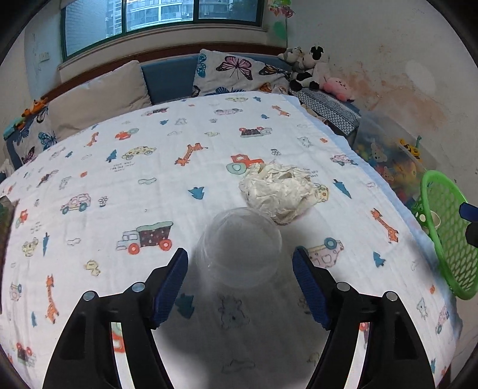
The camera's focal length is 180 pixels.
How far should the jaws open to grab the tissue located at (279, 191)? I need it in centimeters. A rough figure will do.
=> 6 centimeters
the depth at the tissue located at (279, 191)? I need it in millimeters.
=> 128 millimeters
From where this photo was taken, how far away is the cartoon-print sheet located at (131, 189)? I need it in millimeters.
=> 177 millimeters
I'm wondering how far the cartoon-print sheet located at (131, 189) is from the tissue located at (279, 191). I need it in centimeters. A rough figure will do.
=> 15 centimeters
